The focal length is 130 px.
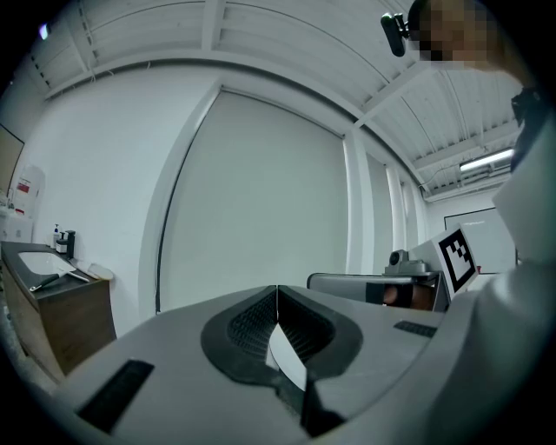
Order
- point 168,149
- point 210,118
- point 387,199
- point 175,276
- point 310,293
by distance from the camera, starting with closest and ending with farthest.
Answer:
1. point 310,293
2. point 168,149
3. point 175,276
4. point 210,118
5. point 387,199

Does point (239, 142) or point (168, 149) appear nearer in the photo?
point (168, 149)

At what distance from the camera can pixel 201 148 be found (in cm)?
90.7

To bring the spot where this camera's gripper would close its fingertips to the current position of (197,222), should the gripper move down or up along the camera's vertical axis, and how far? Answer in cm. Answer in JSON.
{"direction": "up", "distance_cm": 4.8}

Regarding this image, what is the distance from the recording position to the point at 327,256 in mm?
1158

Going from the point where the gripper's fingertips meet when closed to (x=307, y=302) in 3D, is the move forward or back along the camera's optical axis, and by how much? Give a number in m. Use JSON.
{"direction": "back", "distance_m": 0.039}

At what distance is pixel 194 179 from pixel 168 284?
77.7 cm

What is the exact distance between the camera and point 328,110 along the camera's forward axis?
1345mm

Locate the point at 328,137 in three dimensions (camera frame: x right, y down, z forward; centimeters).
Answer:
(67.2, -109.6, 148.5)

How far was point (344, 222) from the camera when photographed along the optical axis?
130.8 centimetres

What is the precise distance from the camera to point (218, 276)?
0.821m

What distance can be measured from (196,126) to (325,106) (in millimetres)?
1542

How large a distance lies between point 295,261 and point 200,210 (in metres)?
0.822

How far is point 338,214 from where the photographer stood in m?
1.296

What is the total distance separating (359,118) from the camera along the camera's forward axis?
1400mm

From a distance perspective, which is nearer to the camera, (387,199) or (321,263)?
(321,263)

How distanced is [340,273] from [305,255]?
472 millimetres

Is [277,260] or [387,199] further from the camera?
[387,199]

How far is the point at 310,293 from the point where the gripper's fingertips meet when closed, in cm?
3.0

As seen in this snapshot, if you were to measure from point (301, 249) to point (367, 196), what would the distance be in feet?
3.253

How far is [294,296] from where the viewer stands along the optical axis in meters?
0.080

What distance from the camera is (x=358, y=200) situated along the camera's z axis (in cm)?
130.6

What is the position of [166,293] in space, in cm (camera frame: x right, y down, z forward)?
(-77.1, 50.1, 68.1)

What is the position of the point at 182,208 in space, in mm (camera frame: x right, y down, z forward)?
(-667, -93, 807)

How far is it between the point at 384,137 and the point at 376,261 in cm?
193.0

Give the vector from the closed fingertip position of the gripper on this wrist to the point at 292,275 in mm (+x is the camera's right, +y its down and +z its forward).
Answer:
(111, 379, 895)

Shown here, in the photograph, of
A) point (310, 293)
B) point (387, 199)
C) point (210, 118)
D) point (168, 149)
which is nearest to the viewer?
point (310, 293)
